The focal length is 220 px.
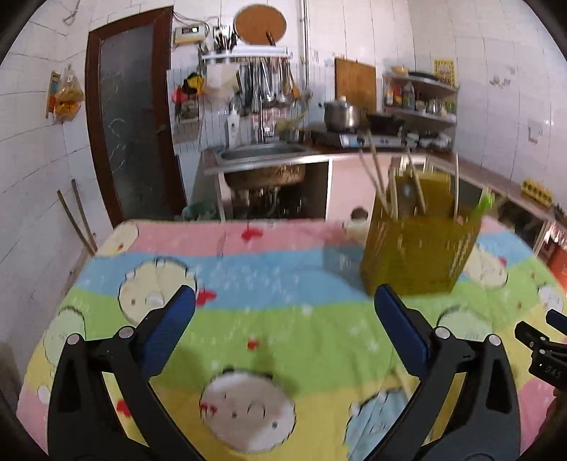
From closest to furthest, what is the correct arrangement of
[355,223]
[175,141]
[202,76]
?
[355,223], [202,76], [175,141]

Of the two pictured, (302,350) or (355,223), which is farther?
(355,223)

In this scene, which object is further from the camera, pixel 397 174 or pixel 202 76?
pixel 202 76

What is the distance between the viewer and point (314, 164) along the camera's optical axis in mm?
1207

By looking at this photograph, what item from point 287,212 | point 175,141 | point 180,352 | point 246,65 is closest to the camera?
point 180,352

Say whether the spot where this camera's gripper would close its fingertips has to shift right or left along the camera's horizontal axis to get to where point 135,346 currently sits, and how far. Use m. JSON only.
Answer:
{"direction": "left", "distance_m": 0.054}

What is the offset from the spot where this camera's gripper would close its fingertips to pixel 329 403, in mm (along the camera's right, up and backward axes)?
(45, -142, -31)

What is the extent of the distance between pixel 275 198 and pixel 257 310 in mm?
1122

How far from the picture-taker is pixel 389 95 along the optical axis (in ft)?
5.159

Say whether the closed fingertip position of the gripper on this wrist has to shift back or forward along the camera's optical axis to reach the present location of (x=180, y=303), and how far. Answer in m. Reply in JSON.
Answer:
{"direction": "back", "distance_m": 0.038}

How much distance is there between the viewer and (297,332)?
23.9 centimetres

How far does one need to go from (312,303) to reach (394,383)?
153 mm

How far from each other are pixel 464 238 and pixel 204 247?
0.420 metres

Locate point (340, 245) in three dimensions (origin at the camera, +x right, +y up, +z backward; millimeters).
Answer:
(101, -36, -380)

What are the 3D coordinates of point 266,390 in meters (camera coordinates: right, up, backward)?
(-0.018, -0.168, -0.178)

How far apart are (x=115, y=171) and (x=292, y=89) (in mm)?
1365

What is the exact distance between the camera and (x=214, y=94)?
3.604 ft

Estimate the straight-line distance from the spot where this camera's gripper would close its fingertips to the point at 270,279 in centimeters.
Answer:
19.1

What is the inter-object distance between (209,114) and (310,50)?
0.895 meters

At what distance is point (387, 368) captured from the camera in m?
0.185

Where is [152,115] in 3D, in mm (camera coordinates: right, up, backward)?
(-858, 727, -1117)

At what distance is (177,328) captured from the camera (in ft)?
0.279

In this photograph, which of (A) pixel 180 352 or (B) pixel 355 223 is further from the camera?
(B) pixel 355 223

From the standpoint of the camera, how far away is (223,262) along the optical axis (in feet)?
1.141

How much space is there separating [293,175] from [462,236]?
973 millimetres

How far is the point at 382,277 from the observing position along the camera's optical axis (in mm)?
262

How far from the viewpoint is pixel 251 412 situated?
0.507 ft
